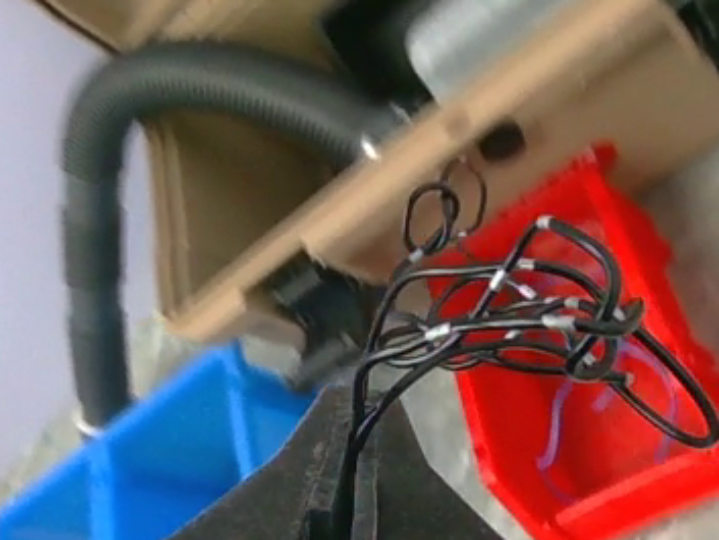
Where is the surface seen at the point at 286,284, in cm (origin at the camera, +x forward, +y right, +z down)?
(48.7, -4.0, 0.8)

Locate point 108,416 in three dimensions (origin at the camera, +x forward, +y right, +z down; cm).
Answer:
(74.8, -21.0, 12.4)

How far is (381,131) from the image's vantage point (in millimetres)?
520

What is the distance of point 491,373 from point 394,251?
0.089 m

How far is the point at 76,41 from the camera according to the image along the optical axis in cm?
66.9

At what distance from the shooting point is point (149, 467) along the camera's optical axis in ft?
2.150

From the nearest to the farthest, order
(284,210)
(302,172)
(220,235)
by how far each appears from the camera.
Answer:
(220,235), (284,210), (302,172)

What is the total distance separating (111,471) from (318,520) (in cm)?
58.3

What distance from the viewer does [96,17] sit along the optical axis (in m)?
0.628

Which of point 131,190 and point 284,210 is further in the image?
point 131,190

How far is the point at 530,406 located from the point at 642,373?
67mm

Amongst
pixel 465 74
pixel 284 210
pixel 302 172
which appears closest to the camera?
pixel 465 74

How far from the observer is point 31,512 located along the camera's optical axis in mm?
706

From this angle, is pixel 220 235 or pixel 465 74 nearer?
pixel 465 74

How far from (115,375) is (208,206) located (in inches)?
8.34

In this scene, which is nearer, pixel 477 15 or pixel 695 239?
pixel 477 15

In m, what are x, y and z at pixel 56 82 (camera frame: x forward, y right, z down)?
(0.685, -0.231, -0.142)

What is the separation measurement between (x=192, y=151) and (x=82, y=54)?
0.453 ft

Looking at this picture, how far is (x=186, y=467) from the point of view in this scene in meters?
0.673

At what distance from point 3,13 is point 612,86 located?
0.438 metres

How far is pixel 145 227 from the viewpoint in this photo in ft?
2.424

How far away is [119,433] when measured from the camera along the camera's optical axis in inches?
25.02

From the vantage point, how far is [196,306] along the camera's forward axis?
507 mm
